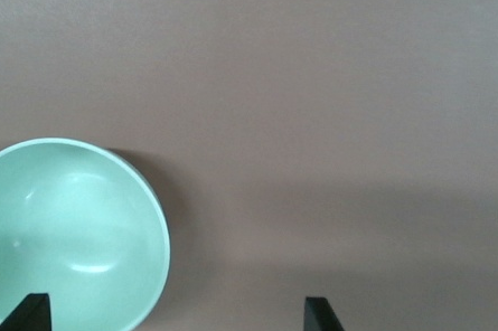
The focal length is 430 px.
The Euclidean distance from the gripper fingertips to the green bowl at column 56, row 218 is 178 millimetres.
